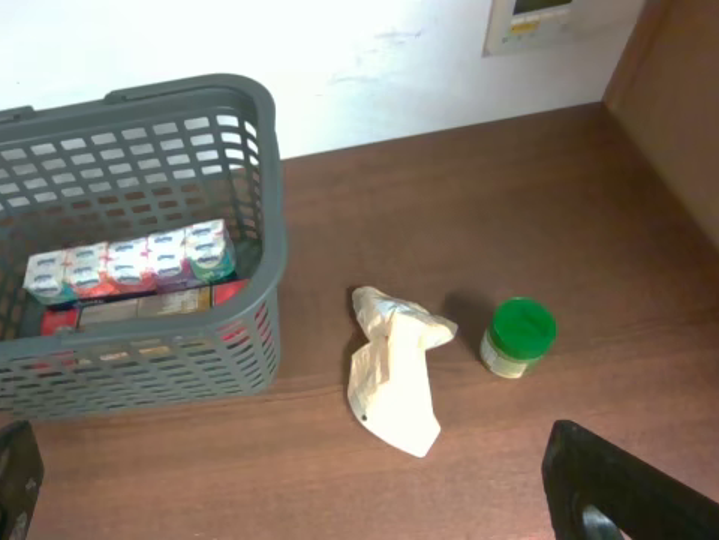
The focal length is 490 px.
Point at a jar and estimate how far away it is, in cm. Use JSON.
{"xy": [522, 330], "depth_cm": 52.3}
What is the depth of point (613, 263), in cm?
64.8
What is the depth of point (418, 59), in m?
0.707
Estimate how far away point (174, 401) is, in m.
0.584
